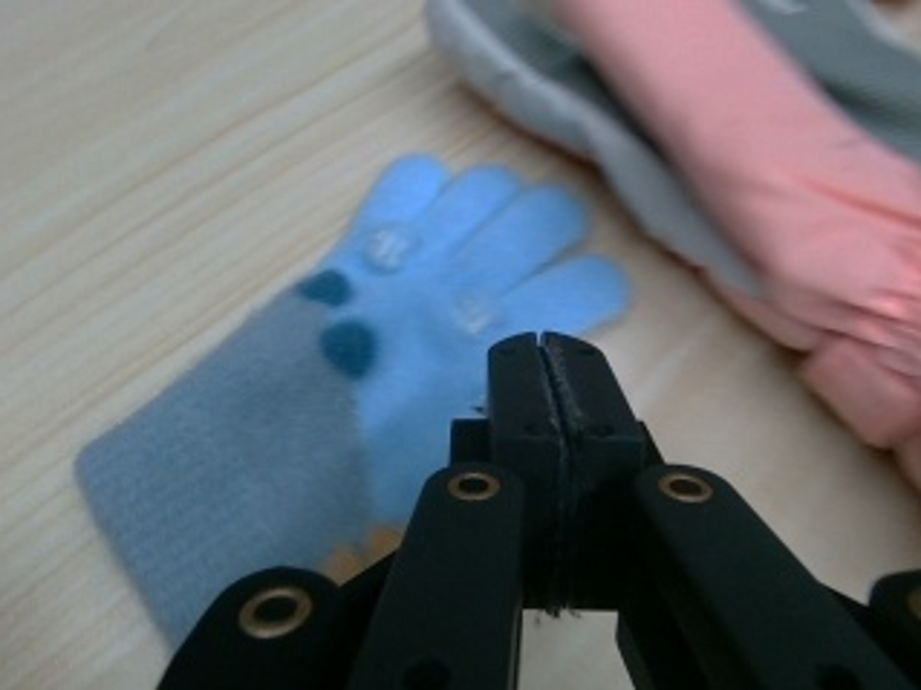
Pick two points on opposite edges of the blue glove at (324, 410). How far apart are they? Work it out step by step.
Physical size: about 14.1 cm
Opposite edges: (136, 583), (564, 191)
Size in the image = sqrt((564 - 136)^2 + (583 - 191)^2) = 580 px
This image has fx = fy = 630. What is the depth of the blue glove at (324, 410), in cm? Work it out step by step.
Distance from the camera = focal length * physical size / size in the image = 630 * 14.1 / 580 = 15.3 cm
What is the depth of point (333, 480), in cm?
13.9
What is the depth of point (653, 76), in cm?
13.1
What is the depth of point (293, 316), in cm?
15.8
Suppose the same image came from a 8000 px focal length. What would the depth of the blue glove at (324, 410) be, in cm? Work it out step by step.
Distance from the camera = focal length * physical size / size in the image = 8000 * 14.1 / 580 = 194.5 cm
